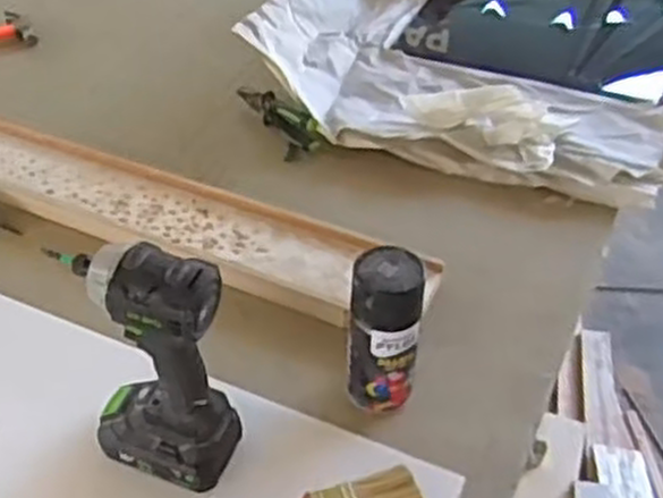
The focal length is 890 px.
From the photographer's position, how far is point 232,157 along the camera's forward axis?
1150 mm

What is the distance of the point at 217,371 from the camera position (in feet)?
3.033

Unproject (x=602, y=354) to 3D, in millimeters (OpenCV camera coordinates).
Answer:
(532, 208, 1867)

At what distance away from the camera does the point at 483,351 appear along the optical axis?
0.919 m

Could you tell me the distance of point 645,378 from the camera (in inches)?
73.32

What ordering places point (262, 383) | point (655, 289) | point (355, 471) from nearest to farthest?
point (355, 471) < point (262, 383) < point (655, 289)

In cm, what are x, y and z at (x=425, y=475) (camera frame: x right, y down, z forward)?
(8.0, 19.7, 80.0)

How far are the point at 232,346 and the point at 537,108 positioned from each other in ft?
1.590

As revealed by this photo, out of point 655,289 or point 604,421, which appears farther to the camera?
point 655,289

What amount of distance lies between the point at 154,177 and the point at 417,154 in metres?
0.327

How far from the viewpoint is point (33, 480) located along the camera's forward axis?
77.5cm

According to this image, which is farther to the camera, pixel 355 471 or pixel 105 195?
pixel 105 195

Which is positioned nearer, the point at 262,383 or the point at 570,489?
the point at 262,383

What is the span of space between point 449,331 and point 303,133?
318mm

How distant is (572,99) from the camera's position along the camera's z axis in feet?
4.090

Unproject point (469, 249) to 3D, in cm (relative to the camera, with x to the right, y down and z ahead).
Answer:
(15.7, -0.1, 105.8)

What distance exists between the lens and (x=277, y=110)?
3.705 feet

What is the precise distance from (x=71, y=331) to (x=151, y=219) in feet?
0.594

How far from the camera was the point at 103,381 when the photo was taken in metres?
0.845

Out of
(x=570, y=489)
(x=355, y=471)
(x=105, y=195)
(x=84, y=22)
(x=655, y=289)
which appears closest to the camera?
(x=355, y=471)

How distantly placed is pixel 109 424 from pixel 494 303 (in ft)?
1.489

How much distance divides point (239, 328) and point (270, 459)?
18.2 cm

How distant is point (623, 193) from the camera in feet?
3.495
